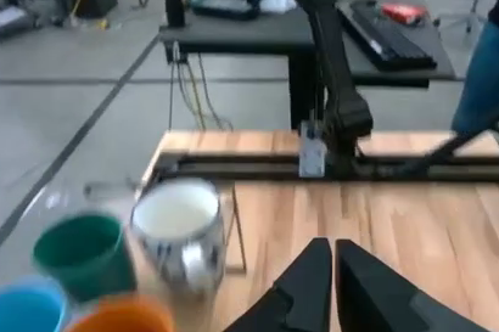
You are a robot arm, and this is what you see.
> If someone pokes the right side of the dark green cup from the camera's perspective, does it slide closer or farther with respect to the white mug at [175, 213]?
farther
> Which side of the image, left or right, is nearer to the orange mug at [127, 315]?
left
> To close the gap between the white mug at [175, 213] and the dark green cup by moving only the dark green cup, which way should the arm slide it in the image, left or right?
right
